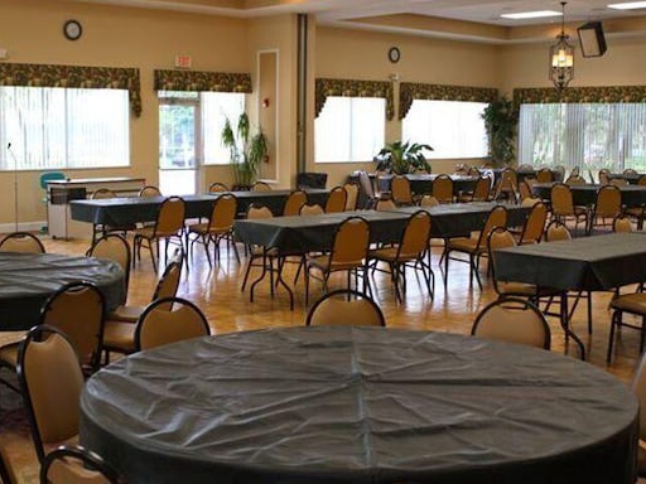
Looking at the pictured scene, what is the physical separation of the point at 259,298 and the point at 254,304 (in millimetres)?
308

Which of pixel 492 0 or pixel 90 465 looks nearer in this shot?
pixel 90 465

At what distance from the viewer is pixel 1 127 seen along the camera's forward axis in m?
13.4

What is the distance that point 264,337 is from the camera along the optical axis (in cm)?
397

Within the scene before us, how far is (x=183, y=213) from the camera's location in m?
10.2

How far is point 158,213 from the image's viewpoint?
10.1m

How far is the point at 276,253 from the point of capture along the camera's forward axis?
8386 mm

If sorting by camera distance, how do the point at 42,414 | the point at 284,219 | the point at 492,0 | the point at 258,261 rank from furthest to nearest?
the point at 492,0
the point at 258,261
the point at 284,219
the point at 42,414

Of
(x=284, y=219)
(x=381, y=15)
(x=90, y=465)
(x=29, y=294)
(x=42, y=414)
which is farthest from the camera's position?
(x=381, y=15)

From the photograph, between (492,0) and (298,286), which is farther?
(492,0)

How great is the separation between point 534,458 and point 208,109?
45.4 feet

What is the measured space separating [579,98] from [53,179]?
10.9 m

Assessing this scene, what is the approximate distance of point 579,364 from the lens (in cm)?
354

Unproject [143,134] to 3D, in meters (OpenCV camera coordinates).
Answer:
(-2.75, -1.65, 14.84)

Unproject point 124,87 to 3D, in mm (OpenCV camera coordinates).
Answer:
(-2952, -2296, 14391)

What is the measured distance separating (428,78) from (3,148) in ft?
29.4

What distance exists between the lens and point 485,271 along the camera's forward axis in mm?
10385

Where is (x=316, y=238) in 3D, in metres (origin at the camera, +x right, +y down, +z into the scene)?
(-0.06, -0.03, 8.22)

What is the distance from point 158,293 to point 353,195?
7497mm

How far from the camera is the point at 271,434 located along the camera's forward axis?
8.98 feet

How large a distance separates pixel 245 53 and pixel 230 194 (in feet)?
19.1

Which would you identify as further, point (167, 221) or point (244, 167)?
point (244, 167)

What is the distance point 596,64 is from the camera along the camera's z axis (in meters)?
19.2
